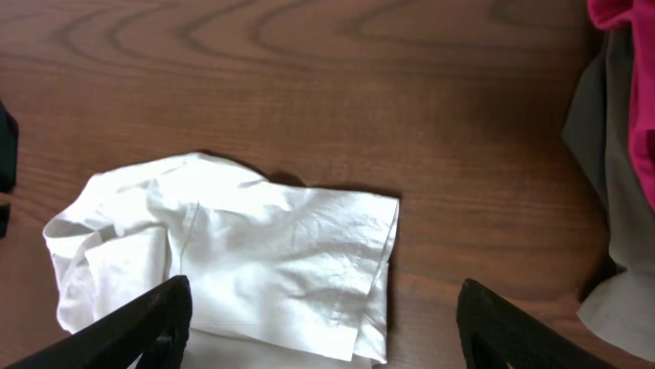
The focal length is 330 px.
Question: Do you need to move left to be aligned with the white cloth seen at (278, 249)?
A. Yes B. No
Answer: A. Yes

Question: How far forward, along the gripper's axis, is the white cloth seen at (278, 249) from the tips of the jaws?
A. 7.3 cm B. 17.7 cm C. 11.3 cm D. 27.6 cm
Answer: B. 17.7 cm

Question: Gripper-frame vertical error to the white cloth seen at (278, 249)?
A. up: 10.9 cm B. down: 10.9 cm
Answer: B. down: 10.9 cm

